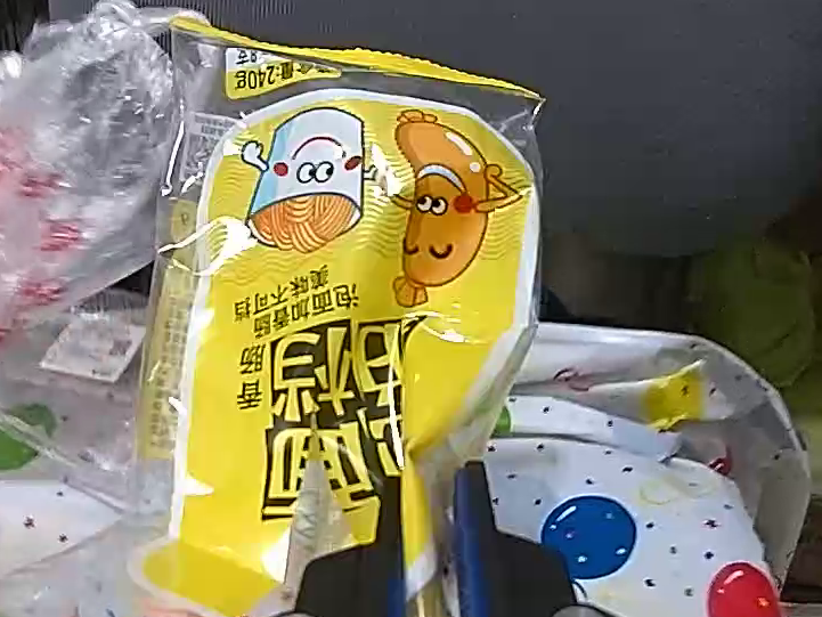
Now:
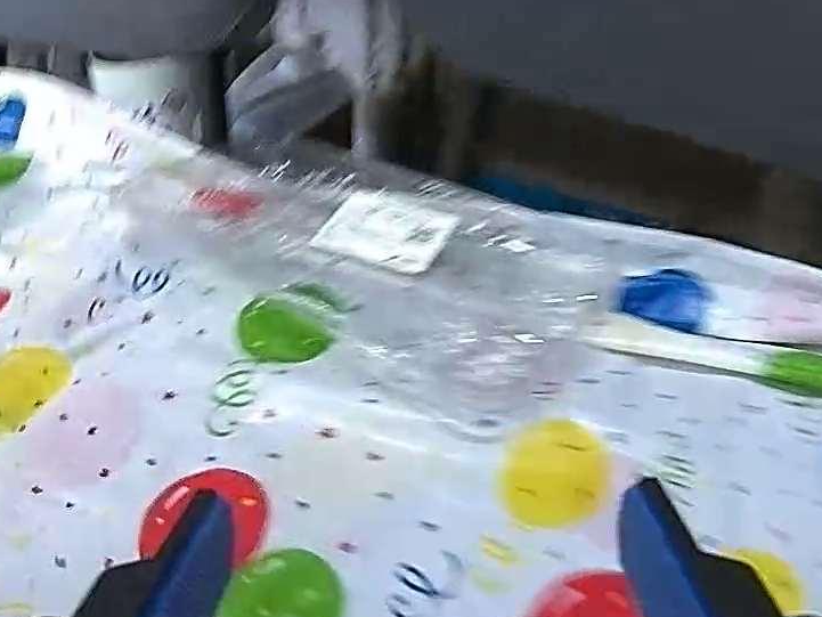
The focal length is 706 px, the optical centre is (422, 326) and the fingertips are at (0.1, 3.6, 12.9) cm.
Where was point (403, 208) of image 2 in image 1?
[112, 324]
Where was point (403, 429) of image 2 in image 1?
[85, 514]
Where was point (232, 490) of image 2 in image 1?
out of view
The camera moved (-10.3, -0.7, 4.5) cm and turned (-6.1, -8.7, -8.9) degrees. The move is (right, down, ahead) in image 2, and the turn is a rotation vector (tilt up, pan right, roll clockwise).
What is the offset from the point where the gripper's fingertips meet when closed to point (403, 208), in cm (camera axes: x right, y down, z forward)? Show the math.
In image 1: (112, 324)
Lens distortion: too large to triangulate
Estimated depth ≈ 35.7 cm
Right of the camera = (x - centre x) * depth / focal length = (403 - 422) * 35.7 / 706 = -1.0 cm
Down from the camera = (y - centre y) * depth / focal length = (208 - 326) * 35.7 / 706 = -6.0 cm
From the fingertips = (right, down, depth) - fingertips = (-1.0, -6.0, 35.7) - (0.1, 3.6, 12.9) = (-1.1, -9.6, 22.8) cm
Between the fingers? no
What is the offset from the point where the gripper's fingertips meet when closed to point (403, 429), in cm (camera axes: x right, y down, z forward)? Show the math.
In image 1: (85, 514)
Lens distortion: too large to triangulate
Estimated depth ≈ 25.1 cm
Right of the camera = (x - centre x) * depth / focal length = (403 - 422) * 25.1 / 706 = -0.7 cm
Down from the camera = (y - centre y) * depth / focal length = (429 - 326) * 25.1 / 706 = 3.7 cm
From the fingertips = (right, down, depth) - fingertips = (-0.7, 3.7, 25.1) - (0.1, 3.6, 12.9) = (-0.8, 0.1, 12.2) cm
Between the fingers? no
